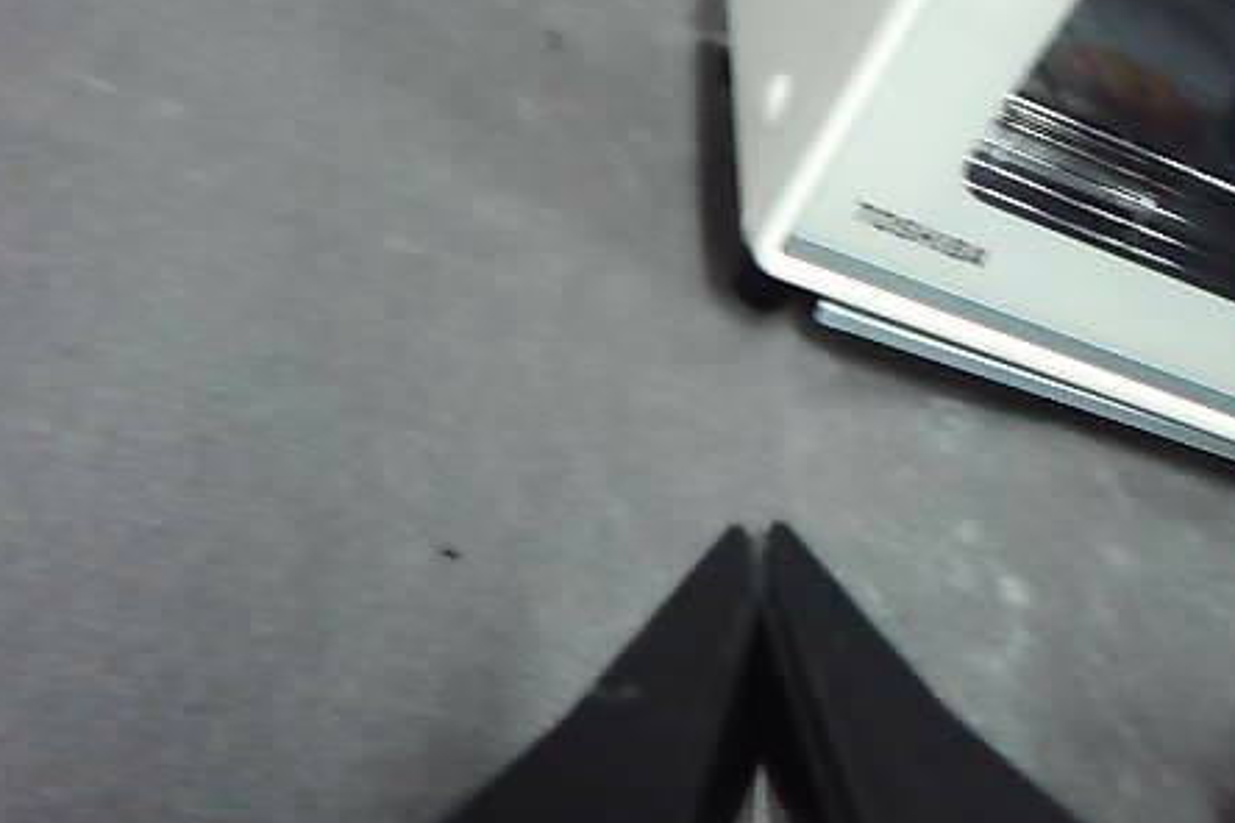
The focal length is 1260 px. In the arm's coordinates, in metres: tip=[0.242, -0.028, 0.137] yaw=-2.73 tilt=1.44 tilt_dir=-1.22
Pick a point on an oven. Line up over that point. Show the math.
Oven: pixel (1186, 115)
Spot straight below the gripper: below the picture
Gap right in the picture ≈ 0.117 m
Gap up in the picture ≈ 0.214 m
Picture right, in the arm's axes = (cos(yaw), sin(yaw)) = (cos(-2.73), sin(-2.73)) = (-0.916, -0.400)
Picture up, in the arm's axes = (-sin(yaw), cos(yaw)) = (0.400, -0.916)
Move = gap right × picture right + gap up × picture up = 0.117 × (-0.916, -0.400) + 0.214 × (0.400, -0.916) = (-0.022, -0.243) m
Goal = tip + move = (0.242, -0.028) + (-0.022, -0.243) = (0.220, -0.271) m
Length of the move = √((-0.022)² + (-0.243)²) = 0.244 m
Already lined up (within 0.02 m)? 0.244 ≥ 0.02, so no
